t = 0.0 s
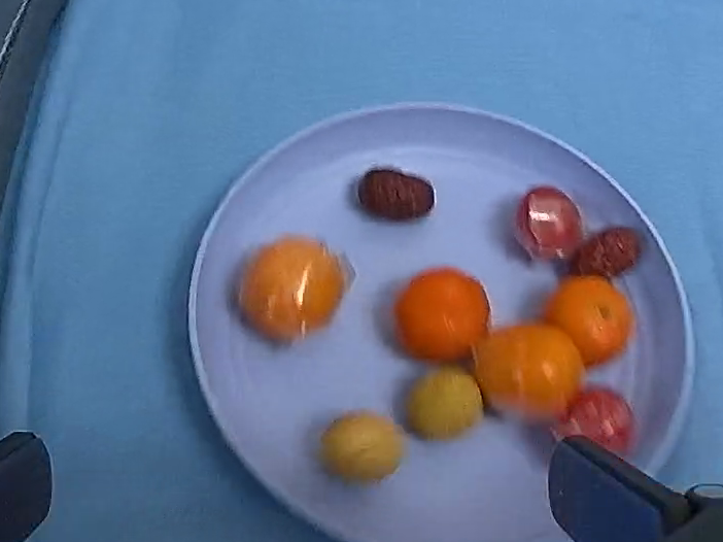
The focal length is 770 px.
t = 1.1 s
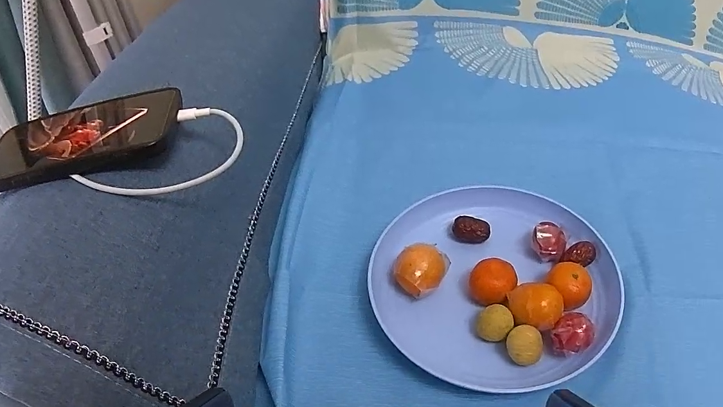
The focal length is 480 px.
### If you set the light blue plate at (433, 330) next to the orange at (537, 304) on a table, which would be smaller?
The orange.

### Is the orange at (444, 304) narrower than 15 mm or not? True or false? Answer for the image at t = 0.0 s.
False.

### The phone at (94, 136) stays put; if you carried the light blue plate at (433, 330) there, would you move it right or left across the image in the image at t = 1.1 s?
Left.

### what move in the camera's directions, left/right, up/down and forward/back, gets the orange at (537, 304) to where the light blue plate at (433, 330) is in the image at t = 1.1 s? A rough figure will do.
Left: 71 mm, then down: 21 mm, then forward: 28 mm.

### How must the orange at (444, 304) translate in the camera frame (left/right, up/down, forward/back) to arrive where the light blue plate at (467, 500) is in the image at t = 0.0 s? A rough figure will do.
Right: 8 mm, then down: 71 mm, then back: 16 mm.

